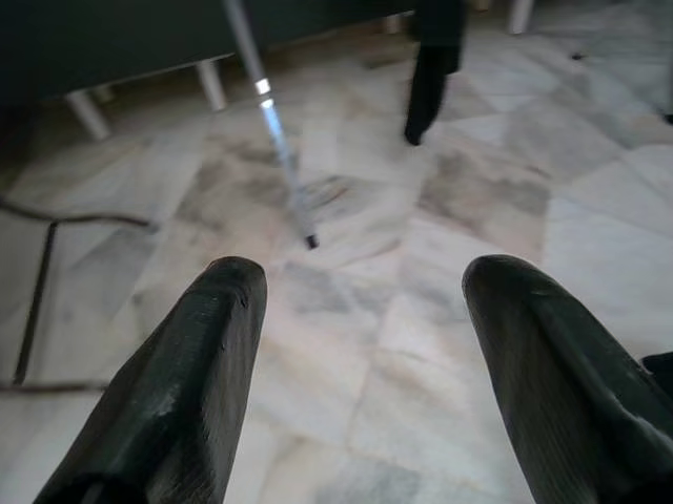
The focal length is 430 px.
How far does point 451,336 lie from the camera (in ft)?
2.835

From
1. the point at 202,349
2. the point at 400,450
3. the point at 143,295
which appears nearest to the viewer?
the point at 202,349

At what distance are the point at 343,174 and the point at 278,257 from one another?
0.320 m

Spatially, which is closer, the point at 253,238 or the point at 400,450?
the point at 400,450

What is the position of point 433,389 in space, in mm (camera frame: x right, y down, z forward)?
(174, 258, 807)

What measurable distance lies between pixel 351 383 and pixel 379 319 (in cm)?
14.6

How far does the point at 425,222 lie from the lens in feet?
3.432

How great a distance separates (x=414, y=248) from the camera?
1.001 meters

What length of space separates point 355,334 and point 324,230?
292mm

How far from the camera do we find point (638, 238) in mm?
955

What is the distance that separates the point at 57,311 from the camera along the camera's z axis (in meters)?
0.974

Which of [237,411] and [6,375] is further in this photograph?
[6,375]

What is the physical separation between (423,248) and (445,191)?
19.8 centimetres

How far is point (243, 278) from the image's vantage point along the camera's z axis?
0.085 m

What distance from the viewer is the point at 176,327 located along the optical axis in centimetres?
6.6

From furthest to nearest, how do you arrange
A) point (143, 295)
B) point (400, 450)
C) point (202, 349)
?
point (143, 295)
point (400, 450)
point (202, 349)

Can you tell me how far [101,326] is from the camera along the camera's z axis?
93.7 cm

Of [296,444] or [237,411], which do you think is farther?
[296,444]

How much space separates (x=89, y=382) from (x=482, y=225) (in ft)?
3.017

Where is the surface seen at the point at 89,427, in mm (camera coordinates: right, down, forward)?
(-34, 23, 57)

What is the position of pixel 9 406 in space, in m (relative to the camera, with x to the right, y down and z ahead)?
(-0.673, 0.314, 0.866)

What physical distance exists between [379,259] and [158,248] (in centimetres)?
55.4

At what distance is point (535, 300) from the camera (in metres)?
0.074
